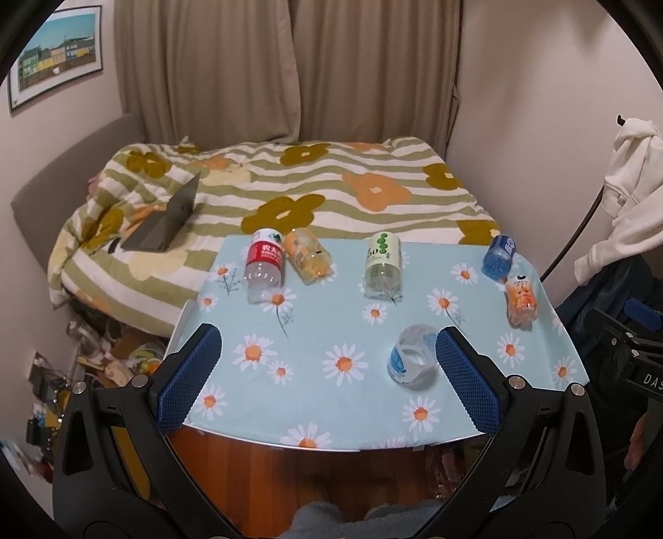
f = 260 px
nearer of the open laptop at (166, 224) and the red-label cup at (264, 263)	the red-label cup
camera-to-flowered quilt at (290, 195) distance	100 cm
camera range gap the surface at (371, 157) over the surface at (323, 203)	40 cm
shallower of the daisy-print table at (315, 324) and the blue-white label at (412, 362)	the blue-white label
Distance (the flowered quilt at (290, 195), the open laptop at (166, 224))	49 cm
distant one of the surface at (213, 118), the surface at (339, 436)	the surface at (213, 118)
